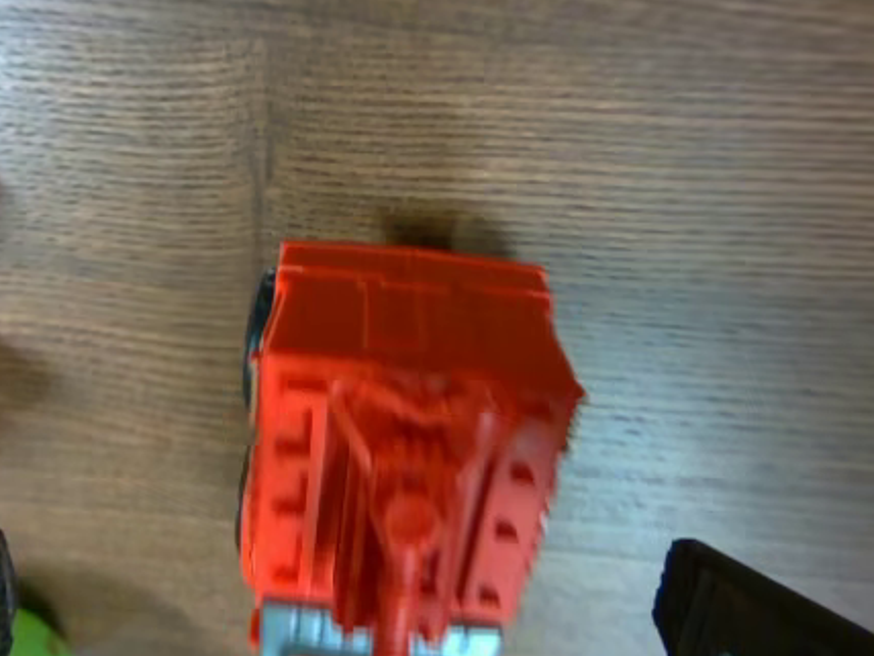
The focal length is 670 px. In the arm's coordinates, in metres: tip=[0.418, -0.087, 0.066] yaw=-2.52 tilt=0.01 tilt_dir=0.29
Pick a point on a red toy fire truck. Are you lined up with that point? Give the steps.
Red toy fire truck: pixel (415, 393)
Where the gripper would land: (346, 553)
Offset right in the image ≈ 0.009 m
Offset up in the image ≈ 0.027 m
Image right, in the arm's axes = (cos(yaw), sin(yaw)) = (cos(-2.52), sin(-2.52)) = (-0.813, -0.582)
Image up, in the arm's axes = (-sin(yaw), cos(yaw)) = (0.582, -0.813)
Move = offset right · image right + offset up · image up = 0.009 · (-0.813, -0.582) + 0.027 · (0.582, -0.813) = (0.008, -0.027) m
Goal = tip + move = (0.418, -0.087) + (0.008, -0.027) = (0.426, -0.114) m
Length of the move = √(0.008² + (-0.027)²) = 0.028 m
Lined up (within 0.02 m)? 0.028 ≥ 0.02, so no
